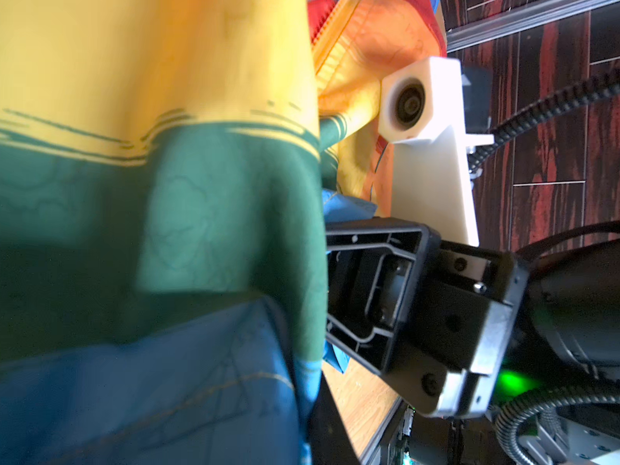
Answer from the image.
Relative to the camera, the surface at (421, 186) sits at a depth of 0.140 metres.
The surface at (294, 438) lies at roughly 0.063 metres from the camera.
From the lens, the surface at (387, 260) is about 0.120 metres away.
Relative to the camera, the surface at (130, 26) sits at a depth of 0.071 metres.
